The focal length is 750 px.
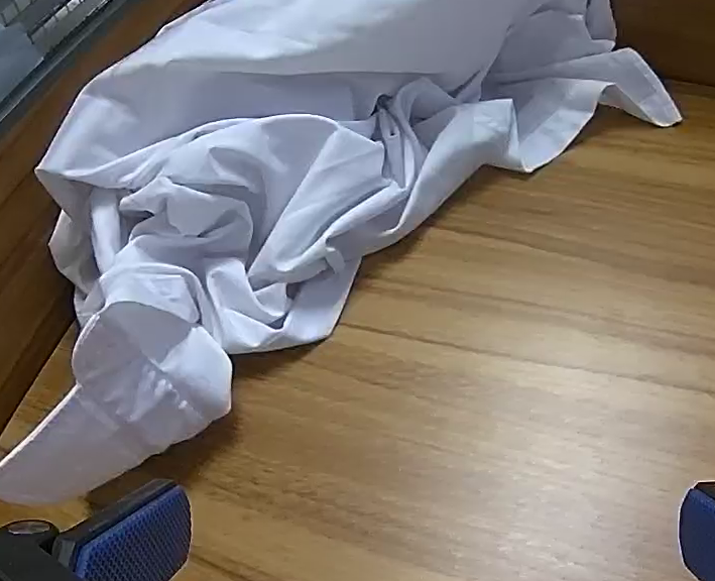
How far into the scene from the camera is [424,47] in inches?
15.36

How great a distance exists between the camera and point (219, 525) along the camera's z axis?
1.117 ft

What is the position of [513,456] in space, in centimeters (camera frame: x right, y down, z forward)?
(6.9, 7.4, 32.7)

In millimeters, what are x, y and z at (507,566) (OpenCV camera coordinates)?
(60, 115, 295)

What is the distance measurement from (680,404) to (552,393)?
0.060m

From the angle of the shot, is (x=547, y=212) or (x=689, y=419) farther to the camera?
(x=547, y=212)

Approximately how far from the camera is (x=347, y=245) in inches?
15.55

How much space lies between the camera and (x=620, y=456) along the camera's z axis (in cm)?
31.2

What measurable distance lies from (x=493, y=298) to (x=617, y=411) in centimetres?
9.2

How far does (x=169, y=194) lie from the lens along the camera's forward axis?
34.5 cm

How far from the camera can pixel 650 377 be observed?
1.091ft

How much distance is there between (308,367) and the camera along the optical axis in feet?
1.273

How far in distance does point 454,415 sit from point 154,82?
0.221 meters

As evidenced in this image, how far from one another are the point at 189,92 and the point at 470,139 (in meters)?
0.155

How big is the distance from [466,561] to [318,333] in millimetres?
144

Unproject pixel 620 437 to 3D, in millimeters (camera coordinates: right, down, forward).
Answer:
(116, 66, 318)

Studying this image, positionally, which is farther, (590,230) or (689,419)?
(590,230)

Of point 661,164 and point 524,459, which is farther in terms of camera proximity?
point 661,164

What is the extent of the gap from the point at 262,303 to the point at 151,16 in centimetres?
18.5

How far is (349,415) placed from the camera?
36.4 centimetres

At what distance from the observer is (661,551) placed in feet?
0.915
